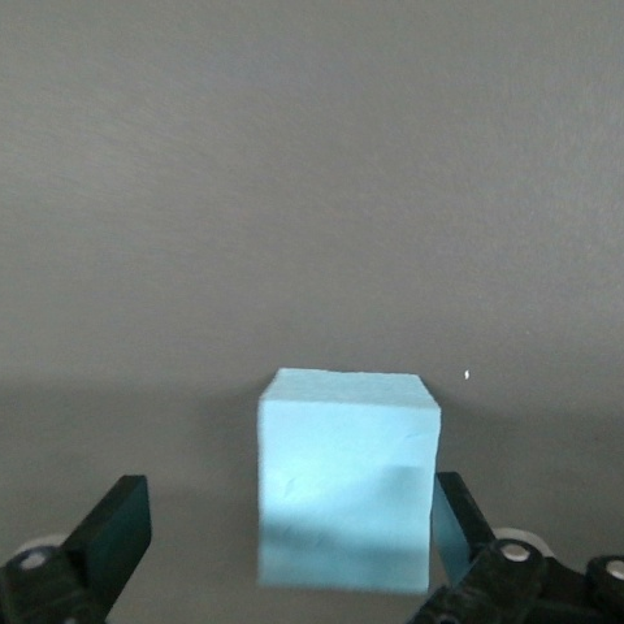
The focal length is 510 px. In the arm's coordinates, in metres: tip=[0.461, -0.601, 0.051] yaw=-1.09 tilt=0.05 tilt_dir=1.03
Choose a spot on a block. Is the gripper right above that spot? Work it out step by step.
Block: pixel (347, 475)
Where the gripper would land: (295, 501)
Error right in the image: about 0.018 m
Error up in the image: about 0.009 m
Image right, in the arm's axes = (cos(yaw), sin(yaw)) = (cos(-1.09), sin(-1.09)) = (0.462, -0.887)
Image up, in the arm's axes = (-sin(yaw), cos(yaw)) = (0.887, 0.462)
Move = error right * image right + error up * image up = 0.018 * (0.462, -0.887) + 0.009 * (0.887, 0.462) = (0.016, -0.012) m
Goal = tip + move = (0.461, -0.601) + (0.016, -0.012) = (0.477, -0.613) m
Distance to move = sqrt(0.016^2 + (-0.012)^2) = 0.02000 m
Lined up (within 0.02 m)? 0.02000 >= 0.02, so no
